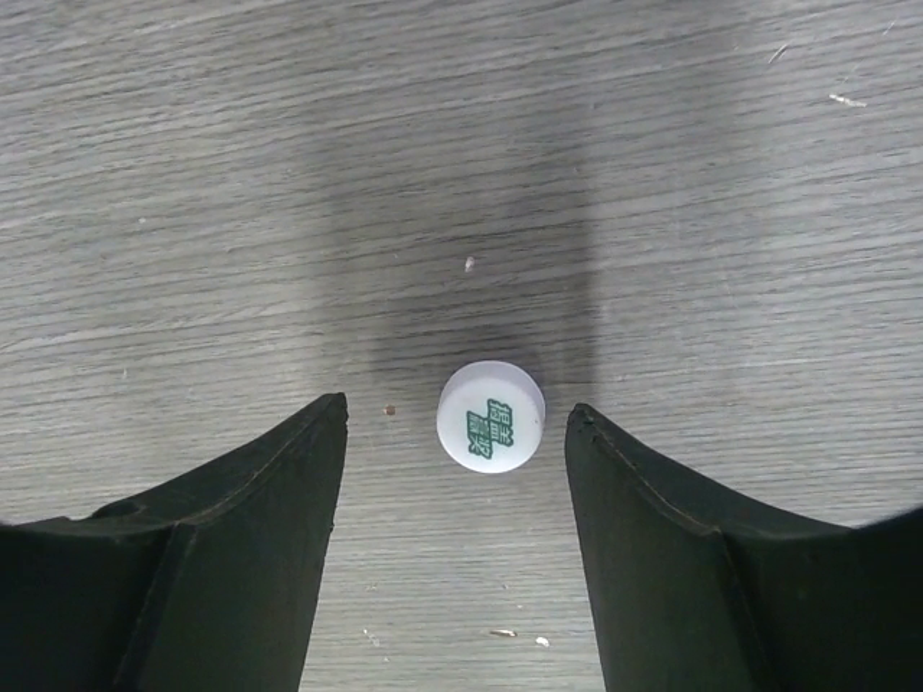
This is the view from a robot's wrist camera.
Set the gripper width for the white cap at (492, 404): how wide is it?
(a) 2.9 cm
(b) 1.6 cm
a
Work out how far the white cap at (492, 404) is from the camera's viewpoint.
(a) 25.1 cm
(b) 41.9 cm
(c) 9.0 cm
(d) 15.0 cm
d
